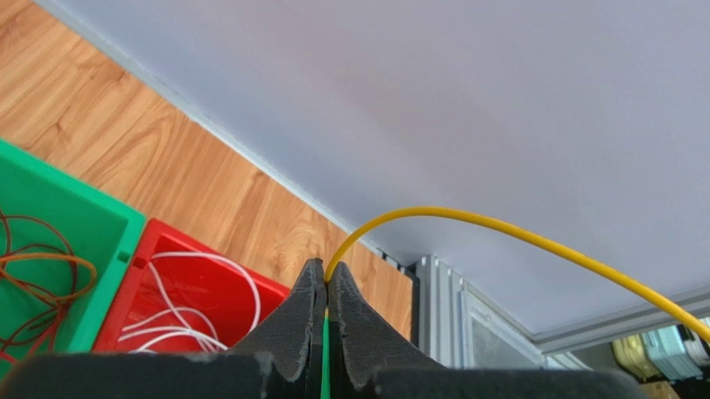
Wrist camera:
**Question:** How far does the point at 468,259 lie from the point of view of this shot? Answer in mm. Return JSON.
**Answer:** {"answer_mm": 677}

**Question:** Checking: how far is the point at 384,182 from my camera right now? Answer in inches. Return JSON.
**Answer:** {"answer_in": 22.6}

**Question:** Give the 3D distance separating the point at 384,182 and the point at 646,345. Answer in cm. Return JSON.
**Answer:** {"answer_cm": 364.6}

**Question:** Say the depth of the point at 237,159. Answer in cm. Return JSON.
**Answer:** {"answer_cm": 47.5}

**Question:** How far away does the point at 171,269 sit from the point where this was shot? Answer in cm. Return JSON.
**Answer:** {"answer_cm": 30.5}

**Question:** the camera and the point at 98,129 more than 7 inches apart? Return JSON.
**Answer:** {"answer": true}

